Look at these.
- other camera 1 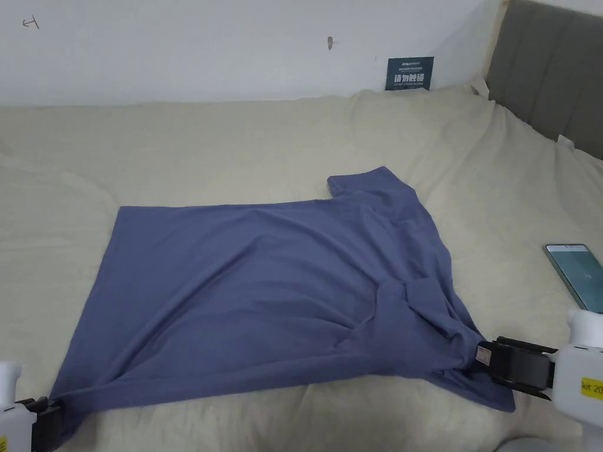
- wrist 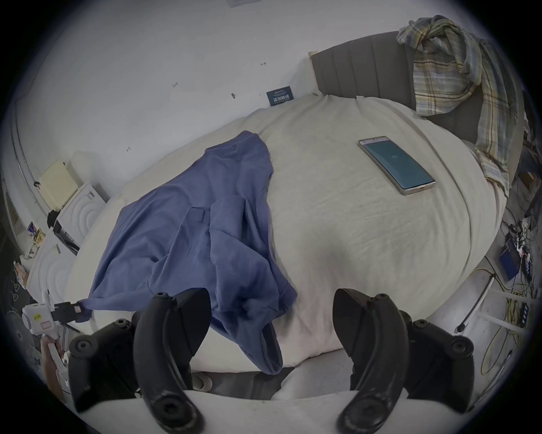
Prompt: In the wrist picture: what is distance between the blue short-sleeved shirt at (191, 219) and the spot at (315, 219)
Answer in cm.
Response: Around 18.4 centimetres.

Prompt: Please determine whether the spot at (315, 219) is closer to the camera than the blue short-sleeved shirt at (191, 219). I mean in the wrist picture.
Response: Yep

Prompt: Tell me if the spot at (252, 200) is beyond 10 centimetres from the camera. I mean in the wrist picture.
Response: Yep

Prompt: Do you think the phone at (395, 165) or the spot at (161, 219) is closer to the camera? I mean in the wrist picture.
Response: The phone at (395, 165).

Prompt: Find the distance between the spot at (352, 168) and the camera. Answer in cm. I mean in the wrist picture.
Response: The spot at (352, 168) sits about 23.7 centimetres away.

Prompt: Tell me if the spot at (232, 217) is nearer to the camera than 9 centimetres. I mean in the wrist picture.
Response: Nope

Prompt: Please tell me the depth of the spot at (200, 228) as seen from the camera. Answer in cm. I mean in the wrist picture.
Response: Maybe 22.5 centimetres.

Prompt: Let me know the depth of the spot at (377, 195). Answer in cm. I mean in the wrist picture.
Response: Looks like 18.8 centimetres.

